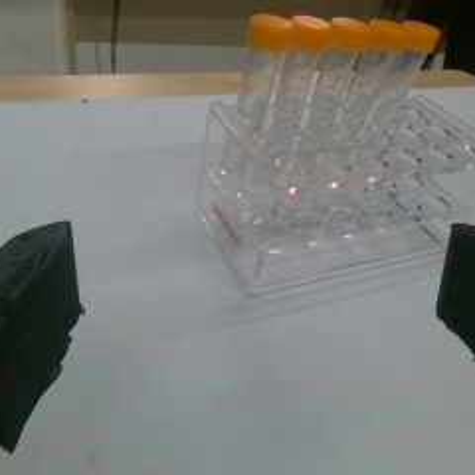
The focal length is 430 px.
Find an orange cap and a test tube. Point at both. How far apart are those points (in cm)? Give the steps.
Orange cap: at (270, 28), depth ≈ 19.3 cm
Test tube: at (311, 28), depth ≈ 20.3 cm
Offset in the image plane ≈ 2.2 cm
Depth offset = 20.3 - 19.3 = 1.0 cm
Total distance = sqrt(offset in the image plane^2 + depth offset^2) = sqrt(2.2^2 + 1.0^2) = 2.4 cm
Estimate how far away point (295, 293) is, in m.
0.239
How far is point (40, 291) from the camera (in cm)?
7.7
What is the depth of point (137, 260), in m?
0.241
